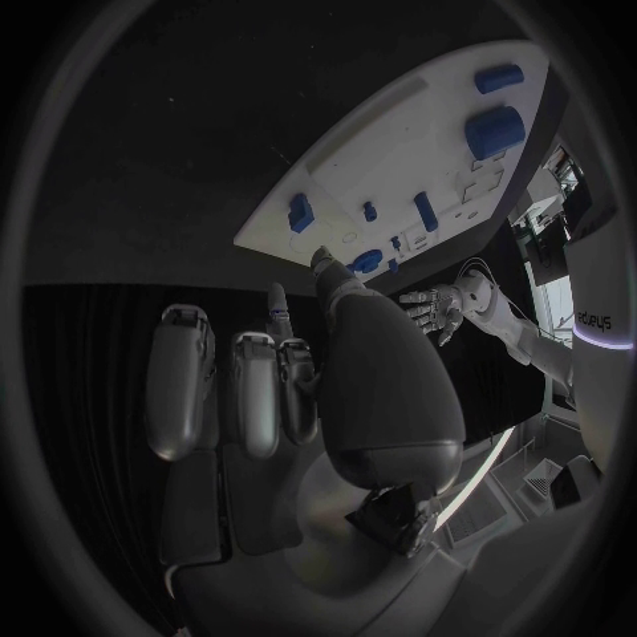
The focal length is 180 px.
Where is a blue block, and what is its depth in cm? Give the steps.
Location: (299, 215)
Edge pixels: (292, 200), (305, 227)
Size in the image = √((305 - 292)² + (227 - 200)²) = 30 px
Real size ≈ 2.8 cm
Depth = focal length · real size / size in the image = 180 · 2.8 / 30 = 16.8 cm
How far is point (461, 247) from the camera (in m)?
0.443
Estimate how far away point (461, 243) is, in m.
0.410
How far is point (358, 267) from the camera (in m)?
0.343
